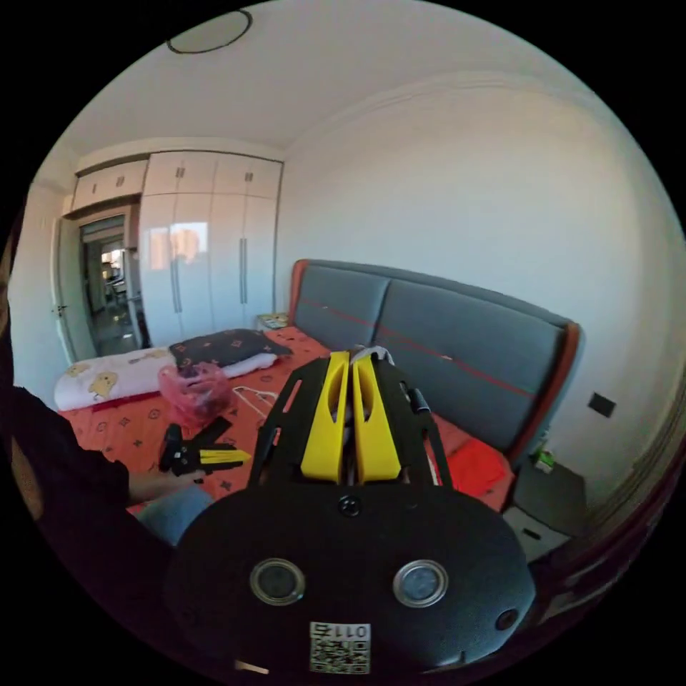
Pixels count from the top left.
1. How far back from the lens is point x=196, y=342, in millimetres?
1059 mm
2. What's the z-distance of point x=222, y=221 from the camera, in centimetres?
181.0 cm
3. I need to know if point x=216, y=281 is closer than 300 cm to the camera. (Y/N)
Y
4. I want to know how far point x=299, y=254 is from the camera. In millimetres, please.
2005 mm
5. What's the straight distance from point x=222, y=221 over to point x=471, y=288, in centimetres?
253.7 cm
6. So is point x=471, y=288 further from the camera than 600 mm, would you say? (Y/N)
Y
